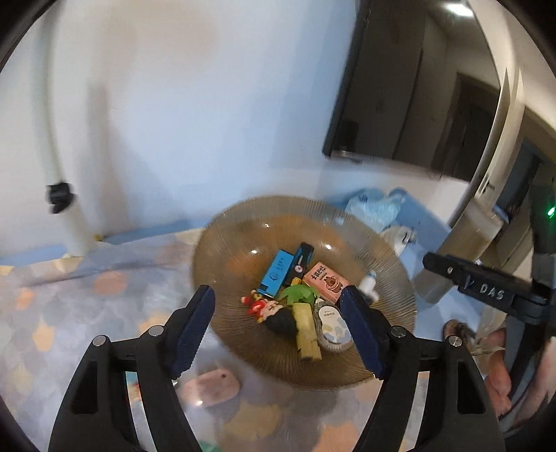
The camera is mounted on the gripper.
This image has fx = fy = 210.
Estimate the camera's range to the surface at (366, 88). No need to be exact. -> 21cm
Work out how far the yellow block at (306, 330) is from the camera's viewpoint. No need to be exact. -> 22cm
Give the depth of the blue box at (276, 275) relative to the camera. No need to be exact. -> 28cm
whether the surface at (259, 317) is farther from the viewer than the surface at (402, 223)
(yes/no) -> No
How much more distant from the viewpoint is the surface at (329, 313) than the surface at (345, 395)? No need to be exact. -> 6cm
What's the distance from my viewpoint to the surface at (317, 335)? No need to be exact. -> 22cm
Where along the depth axis is the surface at (161, 79), counting from the camera? No need to be exact. -> 19cm
